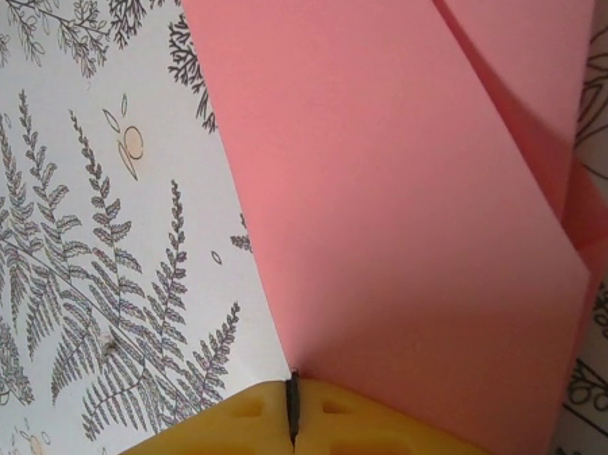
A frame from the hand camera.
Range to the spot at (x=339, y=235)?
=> 7.8 cm or so.
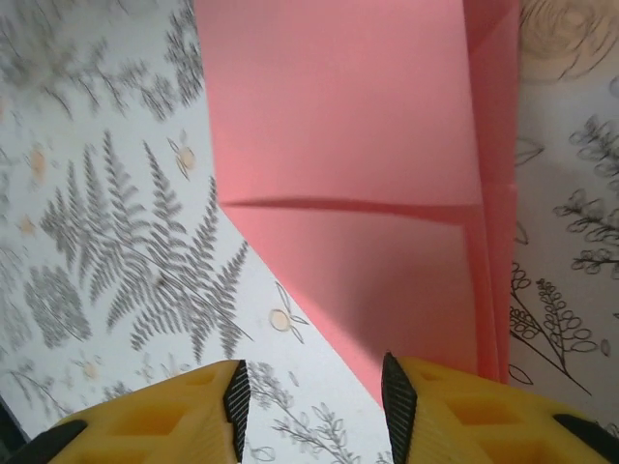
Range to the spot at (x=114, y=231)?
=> 18.3 cm or so.
